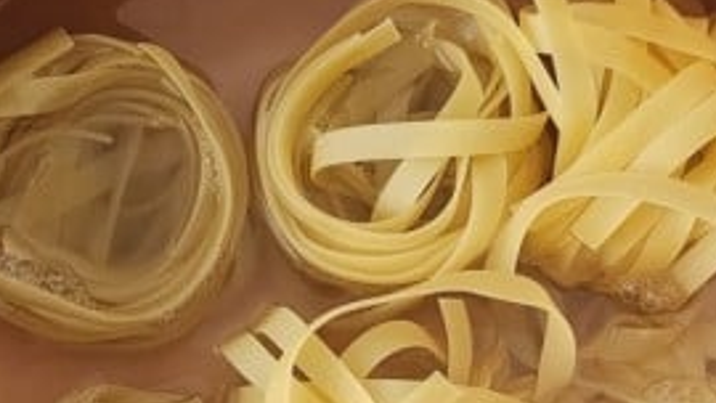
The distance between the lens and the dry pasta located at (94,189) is fifty-one centimetres.
